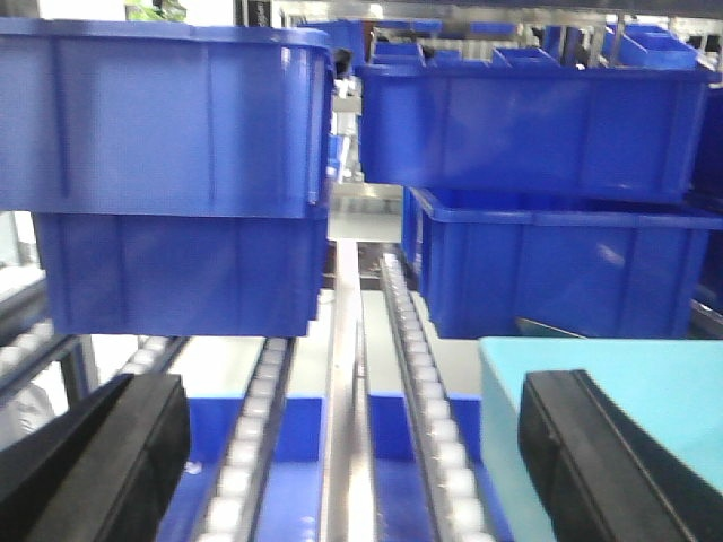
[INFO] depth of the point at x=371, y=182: 32.4 in.
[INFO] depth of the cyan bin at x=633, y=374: 17.4 in.
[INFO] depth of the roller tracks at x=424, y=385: 24.2 in.
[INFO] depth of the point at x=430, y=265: 31.6 in.
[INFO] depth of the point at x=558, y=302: 28.6 in.
